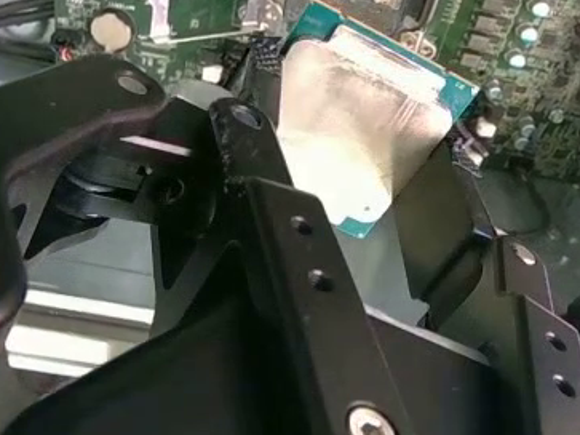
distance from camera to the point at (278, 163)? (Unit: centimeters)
10.3 centimeters

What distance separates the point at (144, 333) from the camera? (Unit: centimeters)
24.1 centimeters

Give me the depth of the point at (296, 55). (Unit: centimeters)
13.5 centimeters

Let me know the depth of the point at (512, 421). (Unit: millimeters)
80 millimeters

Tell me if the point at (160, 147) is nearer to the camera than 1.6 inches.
no

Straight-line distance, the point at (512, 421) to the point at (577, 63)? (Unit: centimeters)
28.9 centimeters

